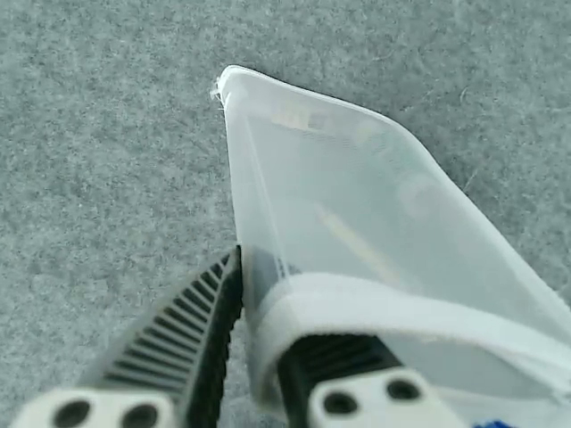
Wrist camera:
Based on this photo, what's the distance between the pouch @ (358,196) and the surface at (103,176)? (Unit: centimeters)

17.1 centimetres

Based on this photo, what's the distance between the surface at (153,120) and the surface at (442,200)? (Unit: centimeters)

21.4 centimetres

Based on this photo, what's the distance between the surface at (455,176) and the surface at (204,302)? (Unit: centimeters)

25.6 centimetres

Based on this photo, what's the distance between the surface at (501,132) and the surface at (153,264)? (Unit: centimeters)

27.9 centimetres

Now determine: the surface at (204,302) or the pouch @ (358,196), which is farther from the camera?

the pouch @ (358,196)

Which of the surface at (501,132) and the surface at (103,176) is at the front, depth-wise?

the surface at (103,176)

